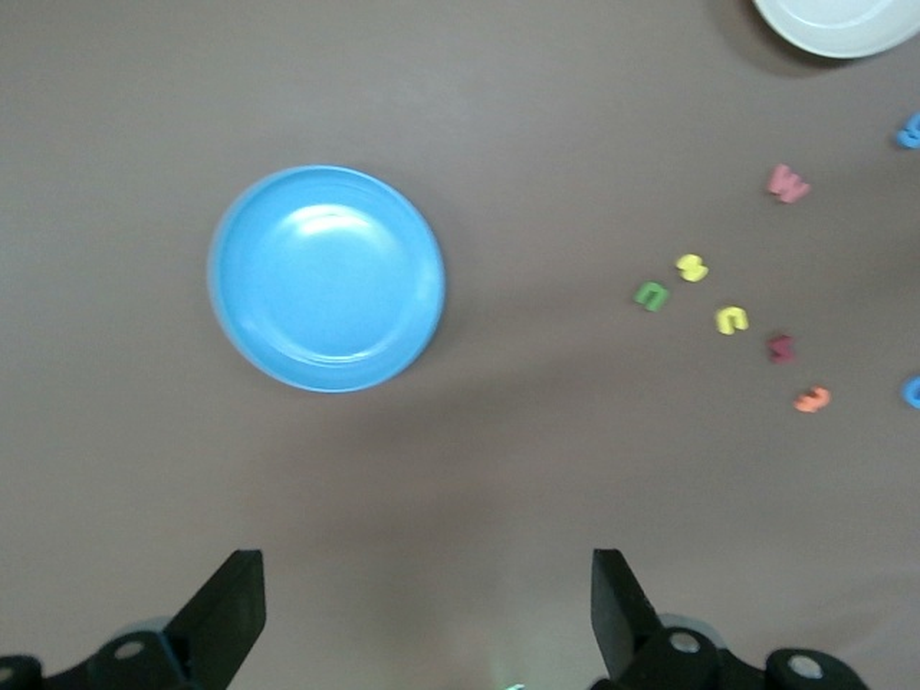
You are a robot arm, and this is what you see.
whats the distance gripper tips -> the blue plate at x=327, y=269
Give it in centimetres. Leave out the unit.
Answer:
37.6
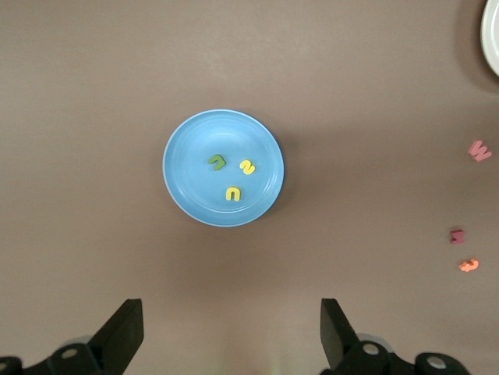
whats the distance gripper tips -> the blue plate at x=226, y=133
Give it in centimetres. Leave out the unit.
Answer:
36.6
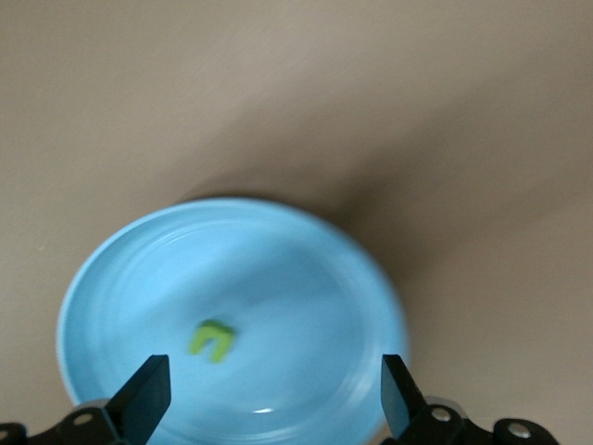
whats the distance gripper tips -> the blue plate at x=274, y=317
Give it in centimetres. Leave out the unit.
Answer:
5.3
